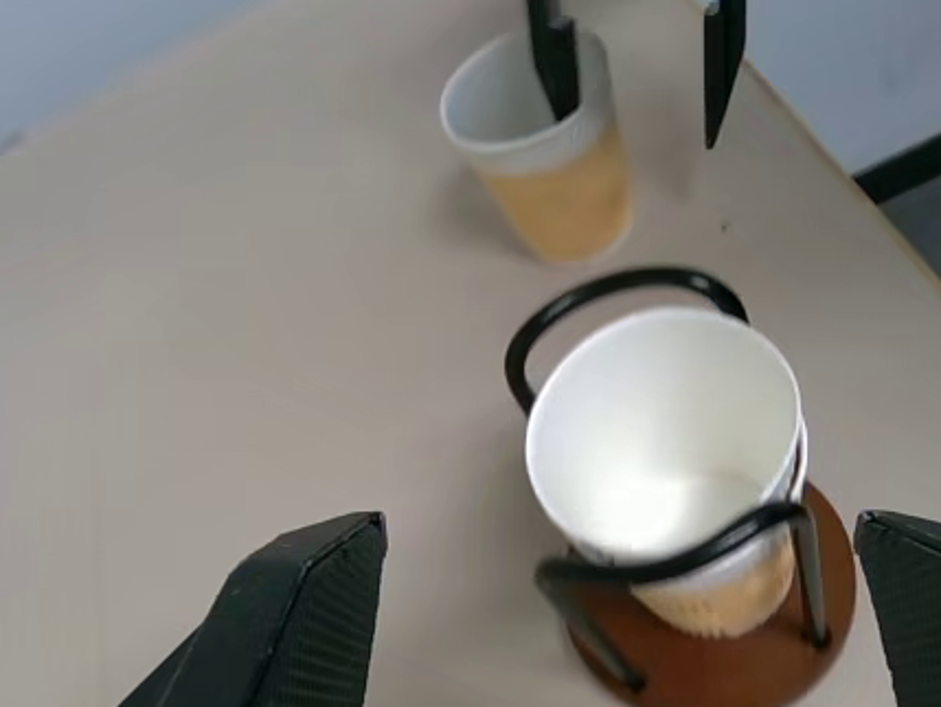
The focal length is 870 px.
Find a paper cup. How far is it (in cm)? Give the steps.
Location: (558, 174)
Edges: (513, 36), (558, 262)
Span in the image = sqrt((558 - 513)^2 + (262 - 36)^2) = 230 px
Physical span ≈ 9.3 cm
Distance = focal length * physical span / span in the image = 870 * 9.3 / 230 = 35.2 cm
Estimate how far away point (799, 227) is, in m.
0.365
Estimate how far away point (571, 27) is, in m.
0.323
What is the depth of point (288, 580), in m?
0.076
